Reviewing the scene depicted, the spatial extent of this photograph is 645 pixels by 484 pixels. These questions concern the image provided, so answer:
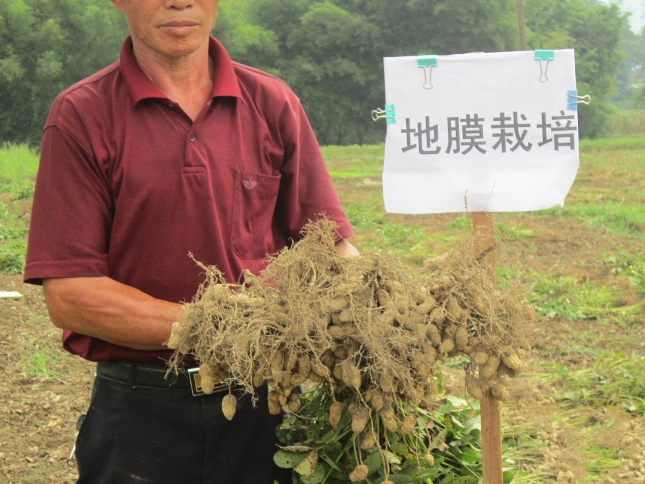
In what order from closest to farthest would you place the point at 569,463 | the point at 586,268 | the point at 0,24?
the point at 569,463, the point at 586,268, the point at 0,24

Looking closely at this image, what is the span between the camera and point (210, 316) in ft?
4.96

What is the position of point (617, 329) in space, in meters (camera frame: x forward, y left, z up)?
(5.55, -1.93, -0.58)

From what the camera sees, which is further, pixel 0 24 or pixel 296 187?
pixel 0 24

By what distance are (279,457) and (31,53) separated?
3322cm

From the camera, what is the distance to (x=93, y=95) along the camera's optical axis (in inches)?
69.6

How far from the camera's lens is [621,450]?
3572mm

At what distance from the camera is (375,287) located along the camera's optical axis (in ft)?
4.96

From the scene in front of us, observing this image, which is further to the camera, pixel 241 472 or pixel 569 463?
pixel 569 463

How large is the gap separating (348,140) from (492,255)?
37.2 m

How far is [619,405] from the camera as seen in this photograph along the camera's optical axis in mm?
4157

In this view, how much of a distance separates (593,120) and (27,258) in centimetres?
4211

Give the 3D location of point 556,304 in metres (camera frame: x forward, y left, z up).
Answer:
(6.13, -1.68, -0.45)

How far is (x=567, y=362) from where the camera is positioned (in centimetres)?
495

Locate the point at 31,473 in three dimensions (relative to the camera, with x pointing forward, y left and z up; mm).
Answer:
(3692, 1247, -993)

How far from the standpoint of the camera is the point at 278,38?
127 feet

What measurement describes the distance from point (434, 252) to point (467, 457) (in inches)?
250

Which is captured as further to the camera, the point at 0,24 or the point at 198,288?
the point at 0,24

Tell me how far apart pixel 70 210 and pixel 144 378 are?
1.26ft

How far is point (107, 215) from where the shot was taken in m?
1.76

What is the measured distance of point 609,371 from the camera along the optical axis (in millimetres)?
4532

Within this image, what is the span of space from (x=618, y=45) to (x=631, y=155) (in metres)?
31.3

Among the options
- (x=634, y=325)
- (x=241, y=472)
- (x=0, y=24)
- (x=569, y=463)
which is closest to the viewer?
(x=241, y=472)
